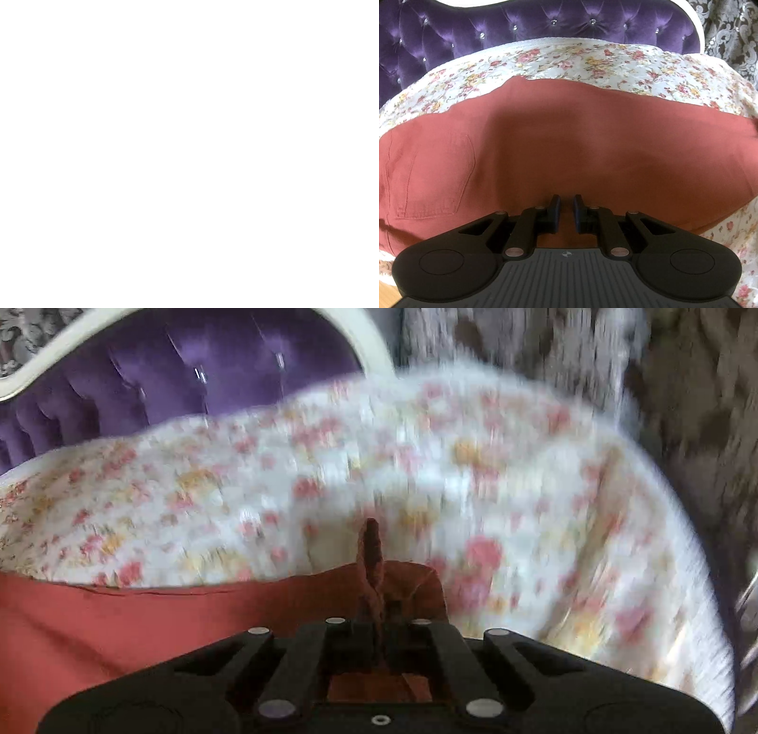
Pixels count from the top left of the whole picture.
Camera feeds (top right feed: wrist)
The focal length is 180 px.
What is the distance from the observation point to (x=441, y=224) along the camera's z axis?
0.133 meters

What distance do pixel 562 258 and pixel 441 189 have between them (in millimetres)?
163

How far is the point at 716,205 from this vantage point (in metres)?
0.146

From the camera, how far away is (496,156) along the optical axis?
0.166 metres

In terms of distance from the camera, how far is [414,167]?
0.162 metres

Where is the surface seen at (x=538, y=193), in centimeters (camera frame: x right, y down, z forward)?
(-2.5, 3.3, 14.7)

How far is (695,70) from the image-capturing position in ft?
1.083

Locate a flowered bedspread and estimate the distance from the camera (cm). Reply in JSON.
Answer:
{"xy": [592, 60], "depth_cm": 31.1}

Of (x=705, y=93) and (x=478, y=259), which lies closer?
(x=478, y=259)

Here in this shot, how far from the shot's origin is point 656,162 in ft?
0.514

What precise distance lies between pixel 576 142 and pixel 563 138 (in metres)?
0.013

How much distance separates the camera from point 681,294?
3.3cm

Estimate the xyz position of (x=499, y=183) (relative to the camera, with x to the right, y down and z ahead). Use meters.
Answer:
(-0.062, 0.027, 0.152)

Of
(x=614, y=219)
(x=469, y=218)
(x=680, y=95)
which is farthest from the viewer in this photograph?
(x=680, y=95)

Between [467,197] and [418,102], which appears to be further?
[418,102]

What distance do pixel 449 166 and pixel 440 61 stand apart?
1.375 feet

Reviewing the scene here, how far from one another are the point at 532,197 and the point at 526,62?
0.919 feet

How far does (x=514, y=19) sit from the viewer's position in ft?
1.123
